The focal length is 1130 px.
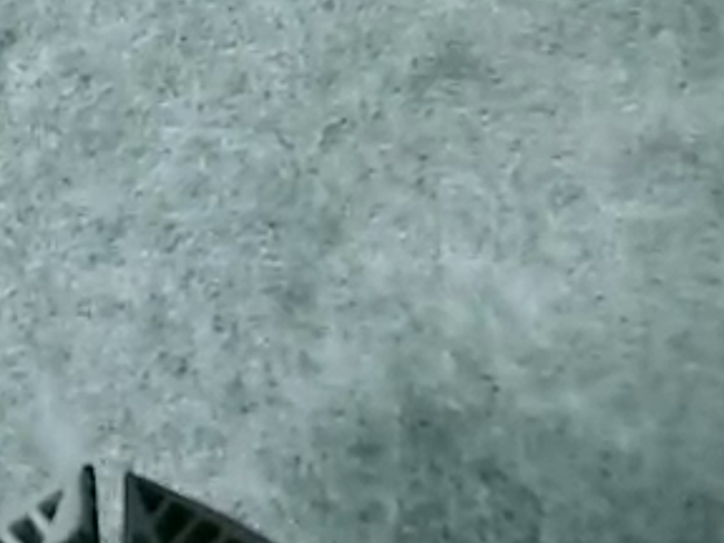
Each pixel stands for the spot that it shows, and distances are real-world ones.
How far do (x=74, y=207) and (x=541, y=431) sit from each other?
0.282 ft

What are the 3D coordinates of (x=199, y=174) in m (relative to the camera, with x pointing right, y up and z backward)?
(-0.027, 0.016, -0.186)

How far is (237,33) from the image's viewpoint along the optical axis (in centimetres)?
19.4

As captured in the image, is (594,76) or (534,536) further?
(594,76)

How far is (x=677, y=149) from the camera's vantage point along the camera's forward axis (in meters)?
0.169

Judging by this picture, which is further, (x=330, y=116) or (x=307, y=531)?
(x=330, y=116)

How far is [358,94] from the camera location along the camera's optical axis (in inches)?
7.27

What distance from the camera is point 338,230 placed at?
6.98 inches

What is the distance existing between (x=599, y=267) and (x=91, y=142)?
8.7 cm

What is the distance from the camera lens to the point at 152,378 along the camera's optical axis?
0.176m

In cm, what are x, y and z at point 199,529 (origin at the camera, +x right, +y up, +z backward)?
(-1.7, -2.7, -11.5)

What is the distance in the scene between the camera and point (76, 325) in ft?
0.598

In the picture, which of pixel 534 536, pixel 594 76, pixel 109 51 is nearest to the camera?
pixel 534 536

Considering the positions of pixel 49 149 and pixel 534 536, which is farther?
pixel 49 149

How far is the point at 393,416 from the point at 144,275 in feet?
0.158

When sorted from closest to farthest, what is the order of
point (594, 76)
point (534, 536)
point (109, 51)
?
point (534, 536) → point (594, 76) → point (109, 51)

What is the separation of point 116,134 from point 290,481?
0.069 m

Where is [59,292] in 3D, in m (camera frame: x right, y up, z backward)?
(-0.050, -0.003, -0.185)

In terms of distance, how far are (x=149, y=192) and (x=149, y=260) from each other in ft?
0.040

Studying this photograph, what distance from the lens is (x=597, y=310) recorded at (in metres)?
0.164

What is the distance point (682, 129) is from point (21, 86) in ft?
0.367

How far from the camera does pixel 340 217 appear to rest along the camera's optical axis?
7.00 inches

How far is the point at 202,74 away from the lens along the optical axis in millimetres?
193
